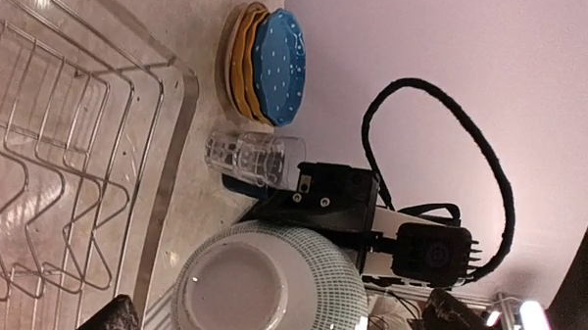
pre-approach end effector alignment for the rack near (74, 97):
17.8 centimetres left; 0.4 centimetres up
the rack depth along approach from the fingertips:
20.0 centimetres
gripper tip distance to the yellow plate near (247, 64):
42.8 centimetres
range to the bowl near (270, 303) from gripper tips:
4.9 centimetres
